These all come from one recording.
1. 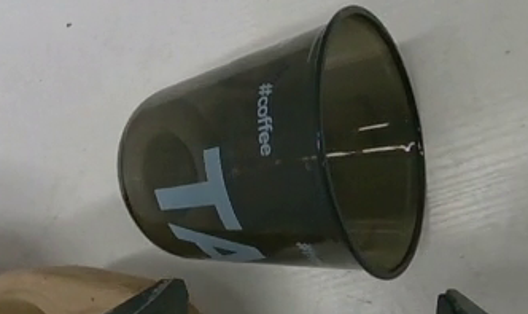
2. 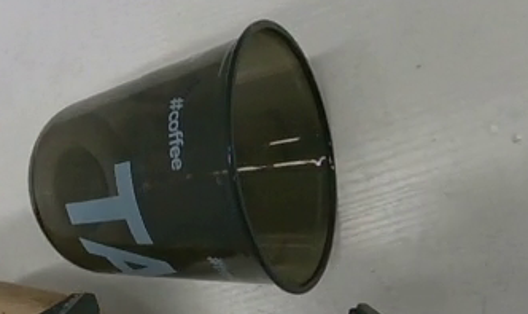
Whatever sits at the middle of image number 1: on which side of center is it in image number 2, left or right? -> left
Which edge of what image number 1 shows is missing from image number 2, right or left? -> left
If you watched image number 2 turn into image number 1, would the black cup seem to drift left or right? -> right
